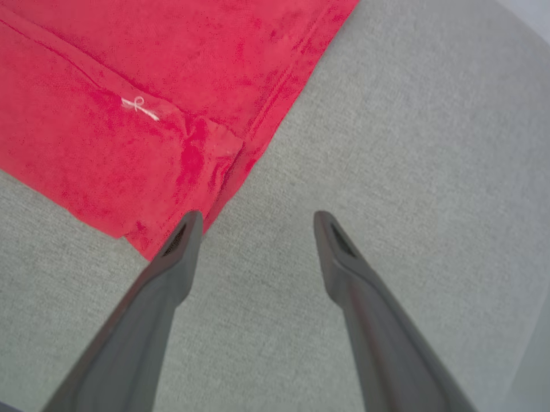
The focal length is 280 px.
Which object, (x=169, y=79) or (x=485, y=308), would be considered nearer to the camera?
(x=169, y=79)

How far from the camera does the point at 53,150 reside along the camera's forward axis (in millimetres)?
161

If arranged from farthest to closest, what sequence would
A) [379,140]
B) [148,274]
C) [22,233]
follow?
[379,140], [22,233], [148,274]

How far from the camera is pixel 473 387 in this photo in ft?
0.79

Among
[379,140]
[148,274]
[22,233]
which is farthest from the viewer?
[379,140]

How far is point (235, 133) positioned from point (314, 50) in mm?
84

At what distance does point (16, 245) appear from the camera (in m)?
0.16

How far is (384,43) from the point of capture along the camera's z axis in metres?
0.23

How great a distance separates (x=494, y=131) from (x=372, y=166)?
0.13 meters

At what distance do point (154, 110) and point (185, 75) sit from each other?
0.104 feet

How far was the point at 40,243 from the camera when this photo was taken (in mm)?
165

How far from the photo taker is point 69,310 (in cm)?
17.0

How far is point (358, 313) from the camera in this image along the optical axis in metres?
0.07

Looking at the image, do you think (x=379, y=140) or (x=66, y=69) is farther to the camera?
(x=379, y=140)

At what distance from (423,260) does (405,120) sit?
11.1cm

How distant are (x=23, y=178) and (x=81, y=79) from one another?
7.1cm

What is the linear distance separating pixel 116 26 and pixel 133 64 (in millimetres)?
29

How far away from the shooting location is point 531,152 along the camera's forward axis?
266 mm

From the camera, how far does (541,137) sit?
0.892 ft

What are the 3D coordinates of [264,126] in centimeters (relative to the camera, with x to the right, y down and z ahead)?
(-0.8, -5.5, 19.3)

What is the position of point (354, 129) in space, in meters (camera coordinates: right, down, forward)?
(0.059, -0.058, 0.214)

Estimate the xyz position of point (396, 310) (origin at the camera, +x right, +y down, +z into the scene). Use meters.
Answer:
(0.030, 0.025, 0.071)

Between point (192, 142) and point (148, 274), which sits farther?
point (192, 142)
